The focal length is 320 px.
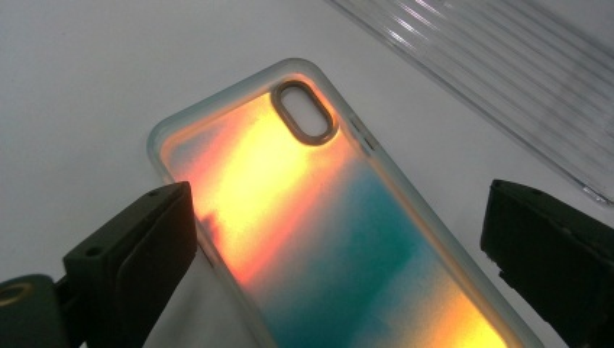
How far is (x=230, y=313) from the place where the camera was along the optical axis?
0.103 metres

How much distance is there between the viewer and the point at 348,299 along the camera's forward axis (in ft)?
0.359

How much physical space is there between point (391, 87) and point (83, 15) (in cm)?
14.2

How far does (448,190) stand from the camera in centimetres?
13.0

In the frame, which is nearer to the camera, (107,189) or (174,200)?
(174,200)

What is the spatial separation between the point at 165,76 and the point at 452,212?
0.433 ft

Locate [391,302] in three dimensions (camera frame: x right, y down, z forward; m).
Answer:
(0.030, 0.045, 0.111)

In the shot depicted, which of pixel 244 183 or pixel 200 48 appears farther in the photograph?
pixel 200 48

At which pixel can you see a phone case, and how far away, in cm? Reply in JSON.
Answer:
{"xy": [317, 218], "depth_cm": 11.8}

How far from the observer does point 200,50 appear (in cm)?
14.0

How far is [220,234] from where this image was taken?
0.366 ft

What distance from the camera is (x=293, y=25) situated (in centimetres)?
15.2

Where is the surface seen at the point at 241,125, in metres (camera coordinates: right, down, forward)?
(-0.027, -0.020, 0.128)

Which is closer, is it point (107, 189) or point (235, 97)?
point (107, 189)

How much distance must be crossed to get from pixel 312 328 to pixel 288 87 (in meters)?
0.096

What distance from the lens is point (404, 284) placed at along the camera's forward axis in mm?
114

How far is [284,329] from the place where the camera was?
0.103m

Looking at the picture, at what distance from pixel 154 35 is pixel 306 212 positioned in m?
0.104
